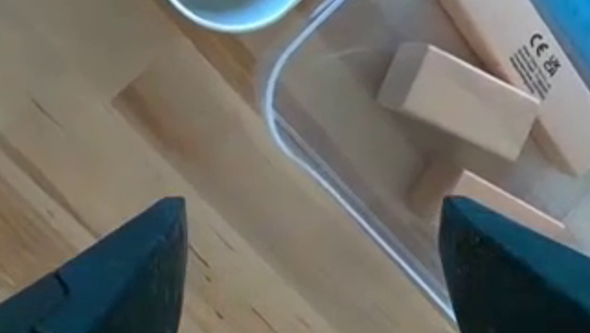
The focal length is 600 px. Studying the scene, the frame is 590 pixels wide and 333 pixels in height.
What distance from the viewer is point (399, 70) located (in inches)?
10.48

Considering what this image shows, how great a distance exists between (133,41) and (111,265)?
19.3cm

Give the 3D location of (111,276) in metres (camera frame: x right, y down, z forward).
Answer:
(-0.023, 0.014, 0.074)

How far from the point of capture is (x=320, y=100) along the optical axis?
0.280 meters

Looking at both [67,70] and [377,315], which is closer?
[67,70]

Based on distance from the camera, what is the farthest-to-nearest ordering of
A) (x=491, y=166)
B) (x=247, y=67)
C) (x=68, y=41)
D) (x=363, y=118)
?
(x=491, y=166) → (x=363, y=118) → (x=247, y=67) → (x=68, y=41)

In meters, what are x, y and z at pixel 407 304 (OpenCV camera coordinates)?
(0.057, 0.070, 0.315)

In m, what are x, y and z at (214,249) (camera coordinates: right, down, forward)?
(-0.038, 0.038, 0.281)

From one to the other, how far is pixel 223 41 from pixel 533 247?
0.200 m

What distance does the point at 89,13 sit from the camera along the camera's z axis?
0.803 ft

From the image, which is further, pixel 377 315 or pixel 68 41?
pixel 377 315

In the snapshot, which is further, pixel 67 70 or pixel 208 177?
pixel 208 177

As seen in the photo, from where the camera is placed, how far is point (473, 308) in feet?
0.314

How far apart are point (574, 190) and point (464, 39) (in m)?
0.108

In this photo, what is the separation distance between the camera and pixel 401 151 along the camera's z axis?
296mm

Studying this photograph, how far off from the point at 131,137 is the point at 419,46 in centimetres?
13.2

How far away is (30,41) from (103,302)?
0.207m

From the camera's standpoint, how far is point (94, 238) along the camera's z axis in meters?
0.265

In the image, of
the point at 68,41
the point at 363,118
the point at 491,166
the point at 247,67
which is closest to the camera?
the point at 68,41

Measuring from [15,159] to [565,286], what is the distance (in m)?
0.232

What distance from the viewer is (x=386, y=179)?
29.7 centimetres

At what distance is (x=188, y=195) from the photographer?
27.3cm

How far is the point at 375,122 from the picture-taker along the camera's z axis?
11.41 inches
